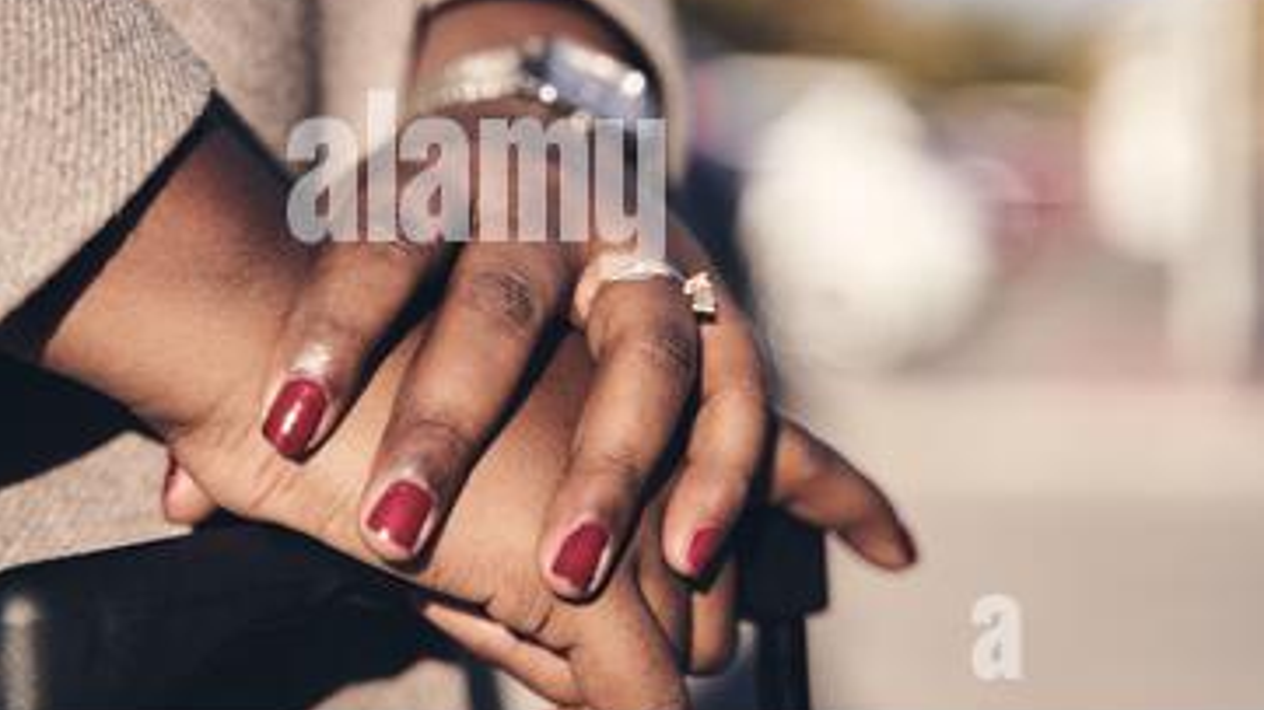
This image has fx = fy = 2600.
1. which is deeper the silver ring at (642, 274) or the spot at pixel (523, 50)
The spot at pixel (523, 50), by depth.
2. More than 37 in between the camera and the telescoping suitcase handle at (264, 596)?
no
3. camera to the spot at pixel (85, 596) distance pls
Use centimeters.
It's roughly 40.1 cm from the lens.
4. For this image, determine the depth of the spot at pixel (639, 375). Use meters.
The spot at pixel (639, 375) sits about 0.414 m away.
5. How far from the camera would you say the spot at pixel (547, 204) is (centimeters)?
It's about 44.9 cm away.
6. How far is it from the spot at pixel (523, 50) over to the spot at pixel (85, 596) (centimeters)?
I get 17.7 cm.
